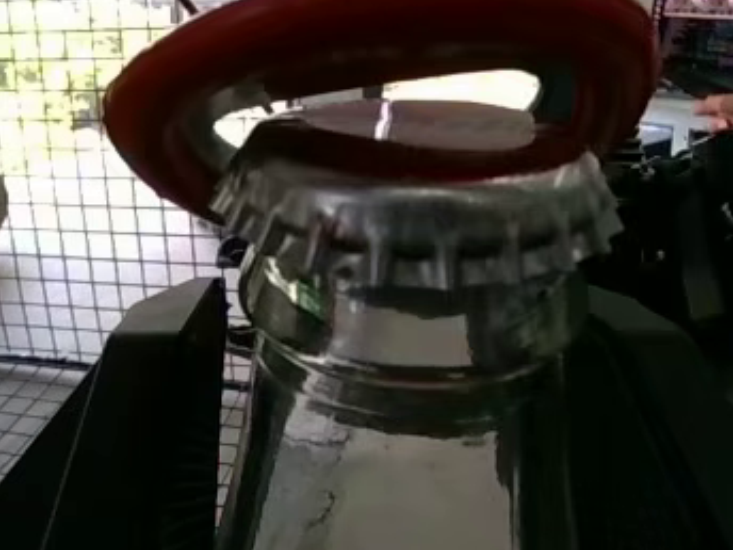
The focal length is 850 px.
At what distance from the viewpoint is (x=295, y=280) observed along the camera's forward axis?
75 millimetres

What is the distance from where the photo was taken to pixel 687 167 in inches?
6.17

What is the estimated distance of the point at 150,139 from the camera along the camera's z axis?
0.067m

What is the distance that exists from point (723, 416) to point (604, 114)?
2.7 cm

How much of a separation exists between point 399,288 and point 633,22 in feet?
0.090

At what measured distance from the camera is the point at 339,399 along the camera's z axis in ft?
0.255

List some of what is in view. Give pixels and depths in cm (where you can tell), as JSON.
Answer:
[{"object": "red bottle opener", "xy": [382, 56], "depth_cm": 6.1}, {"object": "small clear glass bottle", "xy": [395, 438]}]

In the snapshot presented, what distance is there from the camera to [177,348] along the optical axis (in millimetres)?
81

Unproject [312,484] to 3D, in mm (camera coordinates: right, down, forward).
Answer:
(-5, 20, 81)

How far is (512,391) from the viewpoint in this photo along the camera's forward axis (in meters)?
0.078

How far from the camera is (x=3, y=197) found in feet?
1.774

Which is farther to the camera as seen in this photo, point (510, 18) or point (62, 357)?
point (62, 357)

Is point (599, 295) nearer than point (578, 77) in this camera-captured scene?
No

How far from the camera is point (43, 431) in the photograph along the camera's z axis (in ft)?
0.241

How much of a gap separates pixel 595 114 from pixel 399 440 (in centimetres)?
3.4

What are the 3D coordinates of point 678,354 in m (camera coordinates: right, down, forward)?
(0.028, 0.007, 0.078)

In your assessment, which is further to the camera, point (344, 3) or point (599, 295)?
point (599, 295)
